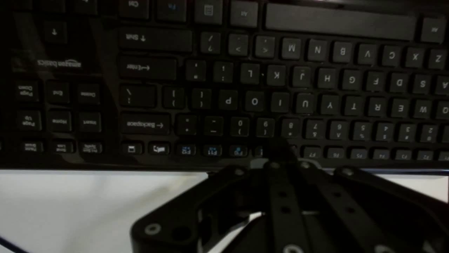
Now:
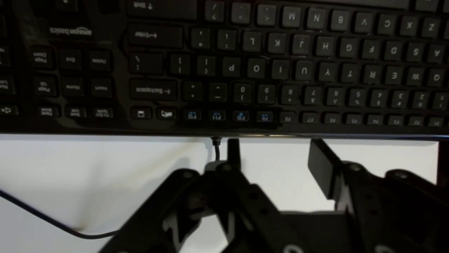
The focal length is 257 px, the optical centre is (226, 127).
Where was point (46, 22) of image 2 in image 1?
[34, 54]
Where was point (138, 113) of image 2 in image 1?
[128, 148]
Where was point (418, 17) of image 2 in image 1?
[424, 49]
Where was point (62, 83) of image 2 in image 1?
[48, 117]
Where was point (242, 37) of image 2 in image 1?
[240, 69]
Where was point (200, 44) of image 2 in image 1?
[195, 76]
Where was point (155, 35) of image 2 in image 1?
[147, 67]
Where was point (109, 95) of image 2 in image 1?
[99, 130]
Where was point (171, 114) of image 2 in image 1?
[163, 149]
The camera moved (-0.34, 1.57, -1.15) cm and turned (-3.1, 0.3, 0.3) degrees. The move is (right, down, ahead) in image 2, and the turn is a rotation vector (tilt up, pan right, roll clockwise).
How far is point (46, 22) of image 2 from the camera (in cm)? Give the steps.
In image 1: (34, 54)
Lens distortion: small
With the camera's turn undone = (34, 54) rotated by (3.1, -0.3, -0.3) degrees = (28, 39)
Disparity in x = 28 - 46 = -18 px
Pixels from centre = 28 - 226 = -198 px
Depth = (focal length * move right - pixels from centre * move ahead) / disparity = (257 * (-0.34) - (-198) * (-1.15)) / (-18) = (-87.38 - 227.7) / (-18) = -315.08 / (-18) = 17.5 cm
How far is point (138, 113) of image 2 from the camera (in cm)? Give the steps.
In image 1: (128, 148)
Lens distortion: small
With the camera's turn undone = (128, 148) rotated by (3.1, -0.3, -0.3) degrees = (127, 135)
Disparity in y = 135 - 113 = 22 px
Pixels from centre = 135 - 127 = 8 px
Depth = (focal length * move down - pixels from centre * move ahead) / disparity = (257 * 1.57 - 8 * (-1.15)) / 22 = (403.49 - (-9.2)) / 22 = 412.69 / 22 = 18.8 cm
